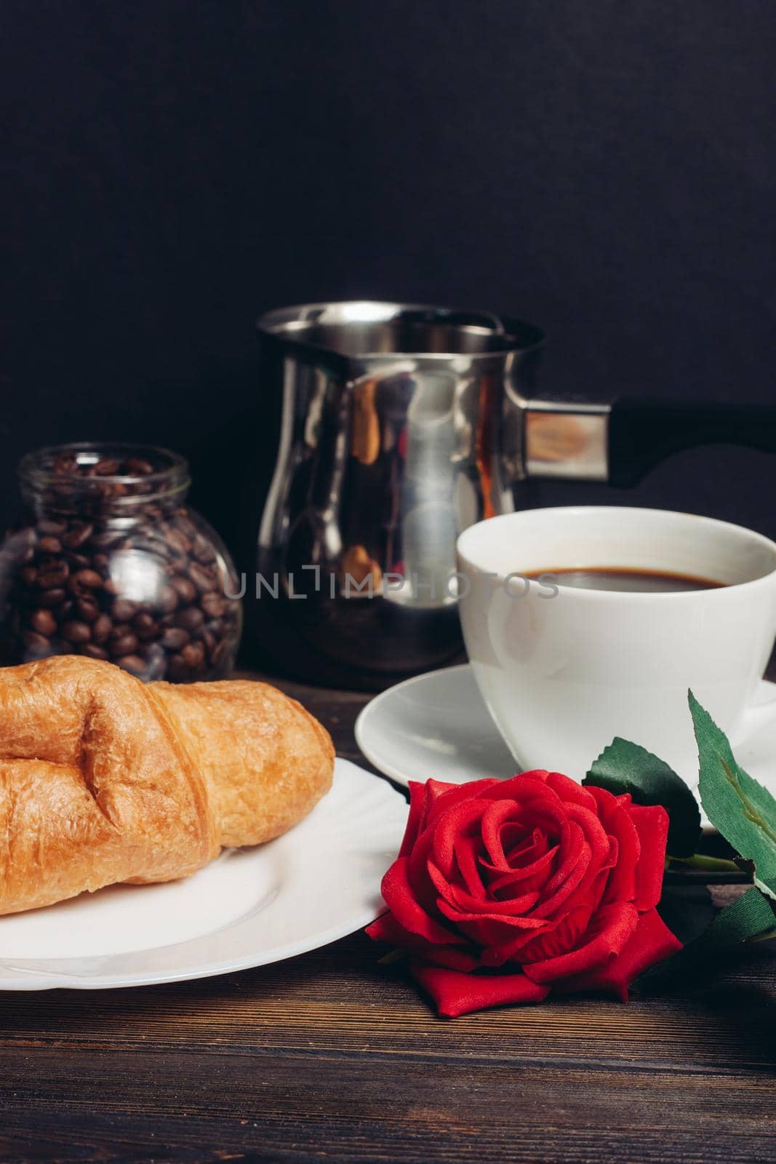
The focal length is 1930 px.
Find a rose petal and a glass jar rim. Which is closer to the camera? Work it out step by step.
Rose petal: at (473, 989), depth ≈ 48.4 cm
Glass jar rim: at (101, 451), depth ≈ 68.5 cm
Compare the depths: 48.4 < 68.5
Closer: rose petal
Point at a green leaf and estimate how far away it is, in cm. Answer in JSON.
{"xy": [649, 789], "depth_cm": 51.2}
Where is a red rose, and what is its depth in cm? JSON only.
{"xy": [525, 890], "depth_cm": 48.1}
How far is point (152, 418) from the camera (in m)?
0.80
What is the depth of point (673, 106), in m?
0.75
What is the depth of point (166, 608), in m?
0.64
